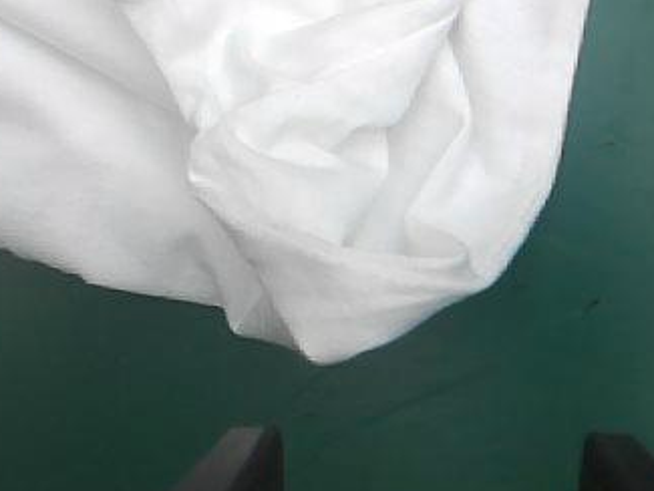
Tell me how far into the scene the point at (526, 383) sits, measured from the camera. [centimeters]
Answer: 25.3 centimeters
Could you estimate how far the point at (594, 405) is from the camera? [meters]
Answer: 0.250 meters
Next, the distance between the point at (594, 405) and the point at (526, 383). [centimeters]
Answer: 1.8 centimeters
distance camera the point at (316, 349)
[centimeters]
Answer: 23.9 centimeters
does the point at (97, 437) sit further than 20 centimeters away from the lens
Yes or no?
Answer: yes
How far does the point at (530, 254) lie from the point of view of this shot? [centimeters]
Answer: 24.9 centimeters
